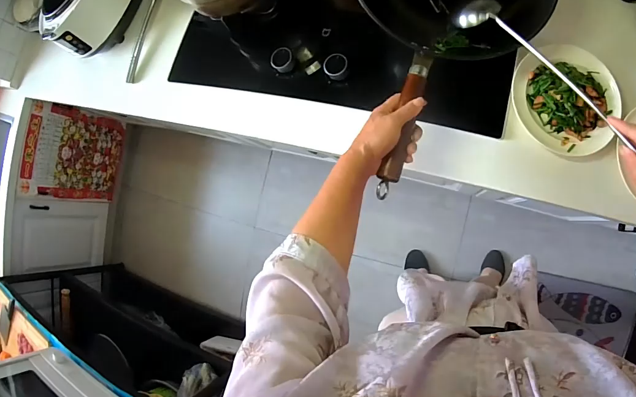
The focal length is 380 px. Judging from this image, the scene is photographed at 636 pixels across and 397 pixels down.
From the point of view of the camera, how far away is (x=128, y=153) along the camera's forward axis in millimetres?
1916

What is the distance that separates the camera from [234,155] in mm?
1596

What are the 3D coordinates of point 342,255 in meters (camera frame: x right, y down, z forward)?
(0.028, 0.067, 0.442)

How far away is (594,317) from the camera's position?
108.8 centimetres

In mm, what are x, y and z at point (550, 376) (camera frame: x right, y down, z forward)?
(180, 149, 238)

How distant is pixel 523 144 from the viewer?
56.2 cm

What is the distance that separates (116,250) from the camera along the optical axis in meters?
1.91

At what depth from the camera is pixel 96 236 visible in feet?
5.48

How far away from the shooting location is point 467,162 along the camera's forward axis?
605 mm

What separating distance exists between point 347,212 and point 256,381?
0.761 ft

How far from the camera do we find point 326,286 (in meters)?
0.40

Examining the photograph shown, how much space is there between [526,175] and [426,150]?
0.18 metres

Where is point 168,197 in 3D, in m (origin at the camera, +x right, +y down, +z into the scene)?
(-0.760, -0.007, 1.790)

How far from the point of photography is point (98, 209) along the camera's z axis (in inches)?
66.19
